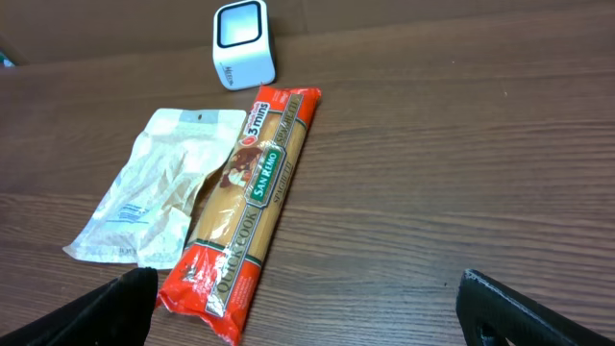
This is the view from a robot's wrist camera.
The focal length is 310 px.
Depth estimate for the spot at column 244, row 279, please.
about 27.4cm
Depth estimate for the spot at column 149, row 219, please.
about 32.7cm
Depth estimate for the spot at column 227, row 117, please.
about 42.4cm
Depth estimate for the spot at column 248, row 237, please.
about 29.2cm
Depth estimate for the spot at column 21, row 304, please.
about 33.3cm
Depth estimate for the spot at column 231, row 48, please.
about 46.8cm
